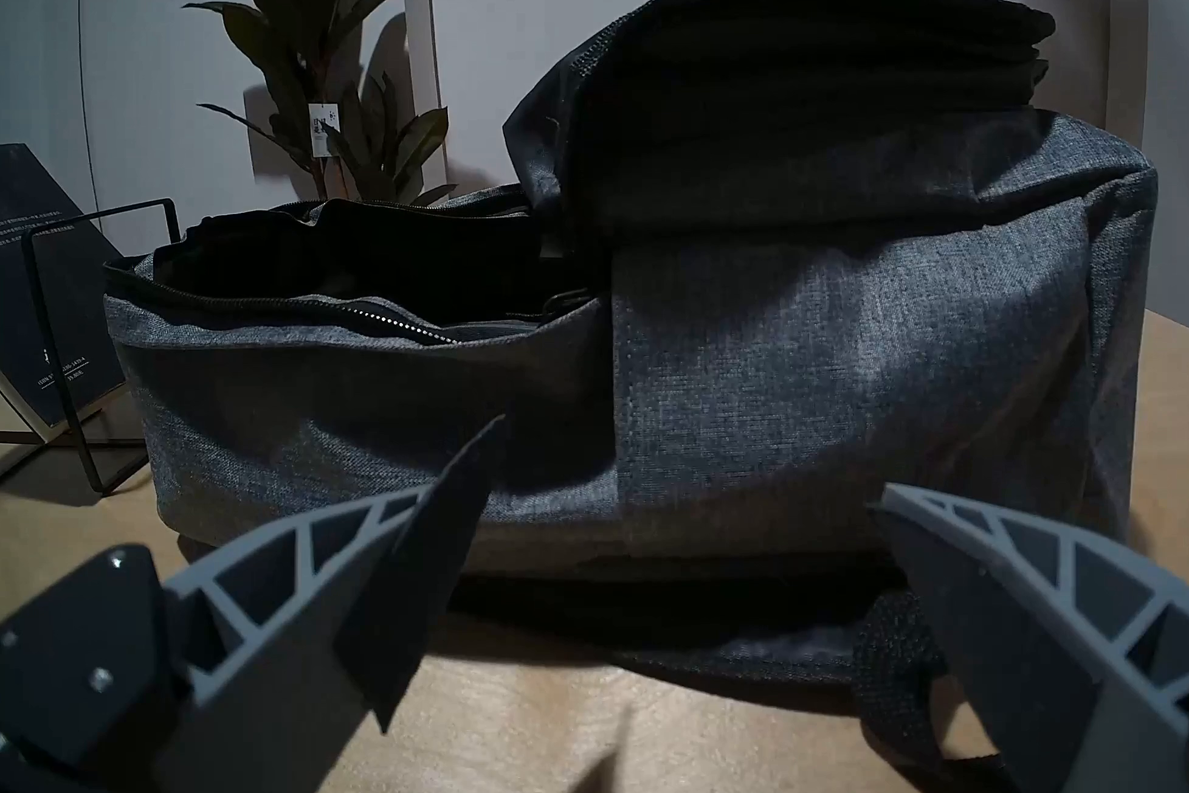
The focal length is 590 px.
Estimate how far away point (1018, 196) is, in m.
0.16
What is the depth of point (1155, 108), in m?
1.54
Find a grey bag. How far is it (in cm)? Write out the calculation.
Location: (796, 263)
Edges: (615, 22), (652, 557)
Apparent size = sqrt((652 - 615)^2 + (557 - 22)^2) = 536 px
Actual size: about 13.9 cm
Distance from the camera = focal length * actual size / apparent size = 590 * 13.9 / 536 = 15.3 cm
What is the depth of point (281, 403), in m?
0.17
